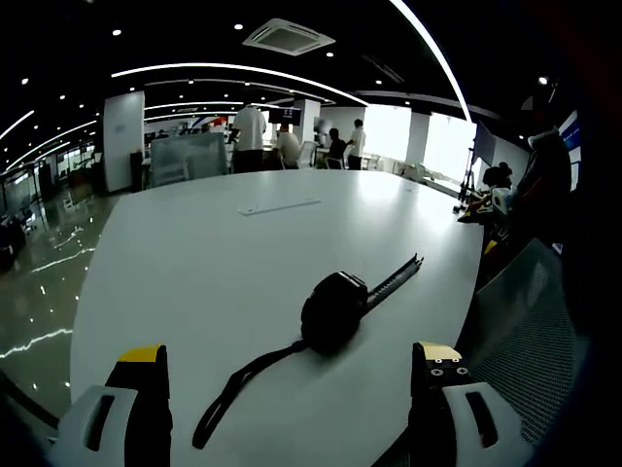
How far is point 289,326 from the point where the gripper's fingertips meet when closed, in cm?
15.1

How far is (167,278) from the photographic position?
0.985 ft

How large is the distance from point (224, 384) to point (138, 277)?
0.261 metres

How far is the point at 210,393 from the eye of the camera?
0.162 meters

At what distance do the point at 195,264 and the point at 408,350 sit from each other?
377mm

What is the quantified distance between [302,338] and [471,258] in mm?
545

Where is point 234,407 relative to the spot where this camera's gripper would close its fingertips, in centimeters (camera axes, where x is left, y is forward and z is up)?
(7.2, 3.9, -10.7)

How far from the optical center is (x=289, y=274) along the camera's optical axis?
34.7cm

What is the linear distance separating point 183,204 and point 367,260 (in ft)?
1.913

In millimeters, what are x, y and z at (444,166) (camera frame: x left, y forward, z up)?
(-4215, 4675, 2315)

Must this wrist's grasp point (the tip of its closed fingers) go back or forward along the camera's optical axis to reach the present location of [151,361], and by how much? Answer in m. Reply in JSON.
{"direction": "back", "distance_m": 0.047}

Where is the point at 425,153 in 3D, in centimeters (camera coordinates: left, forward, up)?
(-382.0, 507.2, 285.0)

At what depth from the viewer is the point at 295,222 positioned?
529mm

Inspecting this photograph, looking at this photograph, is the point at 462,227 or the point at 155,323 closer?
the point at 155,323

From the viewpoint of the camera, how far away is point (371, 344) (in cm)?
23.7

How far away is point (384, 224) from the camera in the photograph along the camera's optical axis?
0.574 m

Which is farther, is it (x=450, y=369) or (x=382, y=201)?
(x=382, y=201)

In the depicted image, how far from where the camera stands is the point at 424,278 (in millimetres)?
360

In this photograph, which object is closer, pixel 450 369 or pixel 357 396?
pixel 450 369

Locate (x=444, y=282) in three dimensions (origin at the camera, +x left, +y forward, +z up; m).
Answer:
(-0.300, 0.352, -0.078)

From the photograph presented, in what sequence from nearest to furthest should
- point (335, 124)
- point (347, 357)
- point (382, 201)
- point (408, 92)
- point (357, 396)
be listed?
point (357, 396)
point (347, 357)
point (382, 201)
point (408, 92)
point (335, 124)

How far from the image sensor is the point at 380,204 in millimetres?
733

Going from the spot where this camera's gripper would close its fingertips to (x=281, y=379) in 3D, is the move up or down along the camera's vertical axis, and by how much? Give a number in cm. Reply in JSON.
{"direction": "down", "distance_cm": 8.9}

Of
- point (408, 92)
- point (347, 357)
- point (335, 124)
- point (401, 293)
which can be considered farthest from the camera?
point (335, 124)

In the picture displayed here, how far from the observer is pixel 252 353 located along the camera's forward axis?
0.705 ft

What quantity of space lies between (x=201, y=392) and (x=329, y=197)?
2.317 ft

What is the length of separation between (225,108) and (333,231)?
7647 millimetres
